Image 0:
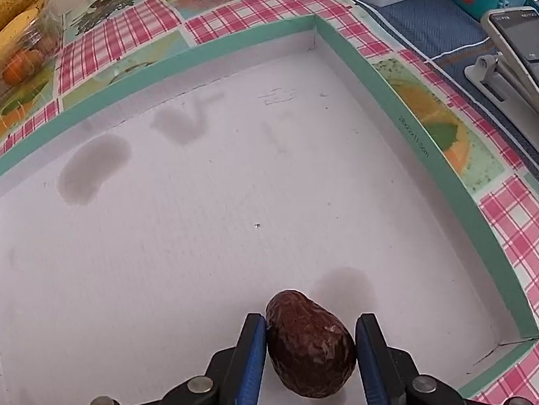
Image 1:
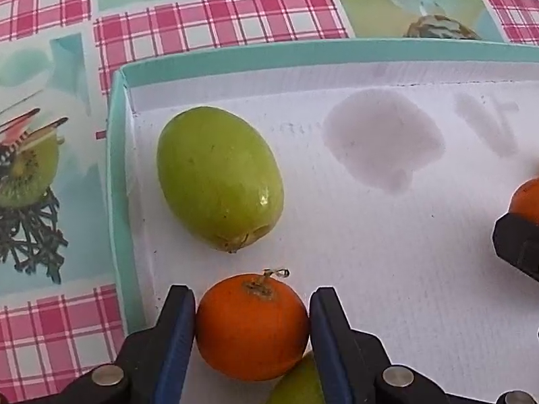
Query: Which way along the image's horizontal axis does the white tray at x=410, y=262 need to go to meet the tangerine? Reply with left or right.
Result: left
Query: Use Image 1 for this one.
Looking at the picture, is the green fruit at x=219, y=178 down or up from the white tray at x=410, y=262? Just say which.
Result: up
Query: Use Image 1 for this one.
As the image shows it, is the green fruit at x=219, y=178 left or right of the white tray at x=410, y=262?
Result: left
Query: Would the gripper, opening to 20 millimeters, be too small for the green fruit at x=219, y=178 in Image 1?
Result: Yep
